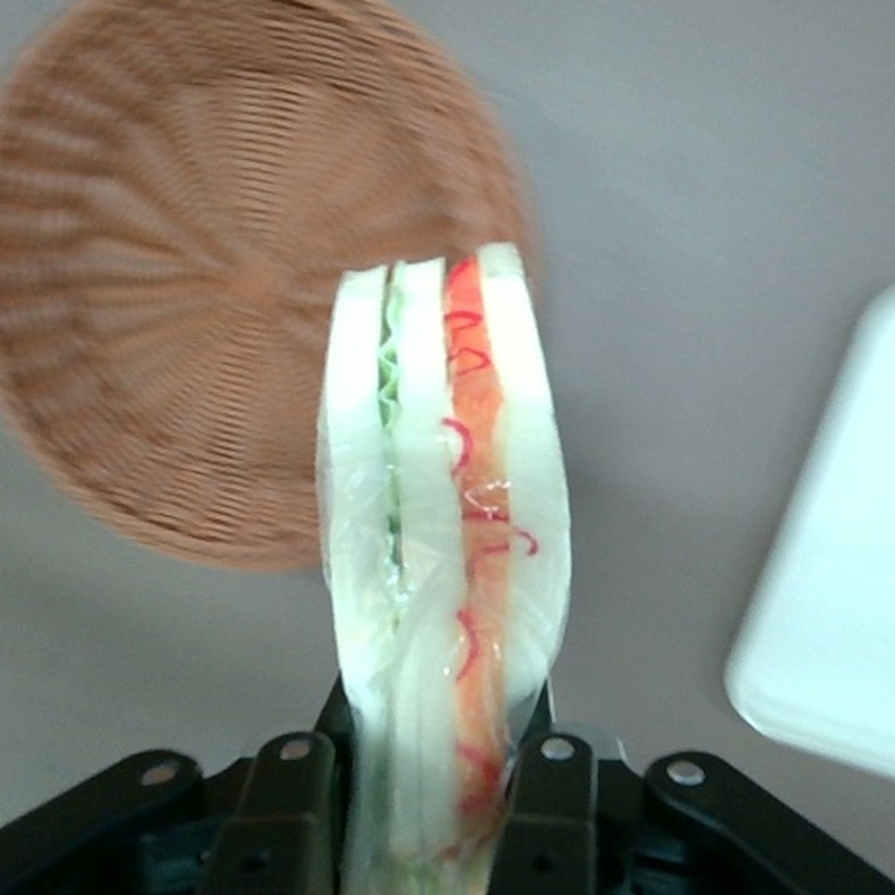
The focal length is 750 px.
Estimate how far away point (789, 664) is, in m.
0.433
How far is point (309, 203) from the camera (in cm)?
39.7
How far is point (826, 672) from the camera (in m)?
0.432
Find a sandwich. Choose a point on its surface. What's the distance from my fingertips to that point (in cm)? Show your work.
Where the fingertips would meet: at (449, 687), depth ≈ 16.3 cm
Sandwich: at (442, 552), depth ≈ 13.2 cm
Forward = object depth - fingertip depth = 13.2 - 16.3 = -3.1 cm
Right of the fingertips ≈ 0.1 cm
Down from the fingertips ≈ -3.4 cm
Distance = √(forward² + right² + down²) = √((-3.1)² + 0.1² + (-3.4)²) = 4.6 cm
